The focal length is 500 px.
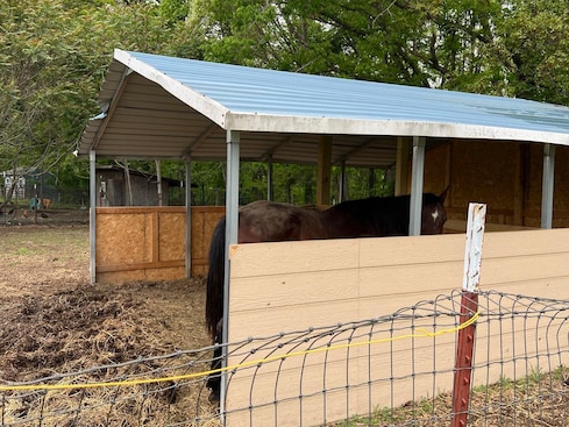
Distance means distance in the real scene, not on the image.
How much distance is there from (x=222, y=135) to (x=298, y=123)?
14.6 ft

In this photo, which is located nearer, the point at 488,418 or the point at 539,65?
the point at 488,418

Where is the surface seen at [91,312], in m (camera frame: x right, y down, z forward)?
(-2.09, 1.07, 5.49)

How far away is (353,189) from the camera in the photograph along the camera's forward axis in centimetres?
2090

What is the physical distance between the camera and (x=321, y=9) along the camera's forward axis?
48.8 ft

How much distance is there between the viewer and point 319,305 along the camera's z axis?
3286mm

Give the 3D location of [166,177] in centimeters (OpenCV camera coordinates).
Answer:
(-436, -134, 1874)

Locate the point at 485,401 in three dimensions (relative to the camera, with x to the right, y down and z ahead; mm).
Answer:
(1449, 1356, 3586)

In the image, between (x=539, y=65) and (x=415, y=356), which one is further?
(x=539, y=65)

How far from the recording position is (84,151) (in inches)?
292

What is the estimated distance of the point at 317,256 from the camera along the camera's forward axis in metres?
3.23

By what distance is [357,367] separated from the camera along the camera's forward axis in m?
3.51

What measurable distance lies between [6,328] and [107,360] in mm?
1518

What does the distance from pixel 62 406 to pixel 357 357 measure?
1.99 metres

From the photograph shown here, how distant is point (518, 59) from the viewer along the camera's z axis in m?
13.3

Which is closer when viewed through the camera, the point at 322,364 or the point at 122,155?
the point at 322,364

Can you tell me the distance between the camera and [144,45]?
51.3 ft

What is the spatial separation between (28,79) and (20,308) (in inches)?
403

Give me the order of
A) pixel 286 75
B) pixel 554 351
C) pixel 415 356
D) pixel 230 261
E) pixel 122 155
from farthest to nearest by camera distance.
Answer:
pixel 122 155, pixel 286 75, pixel 554 351, pixel 415 356, pixel 230 261

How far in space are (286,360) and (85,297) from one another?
12.8 feet

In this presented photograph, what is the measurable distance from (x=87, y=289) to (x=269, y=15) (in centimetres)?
940

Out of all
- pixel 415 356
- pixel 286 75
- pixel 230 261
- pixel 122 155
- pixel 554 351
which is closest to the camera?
pixel 230 261

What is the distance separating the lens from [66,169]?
21.2 m
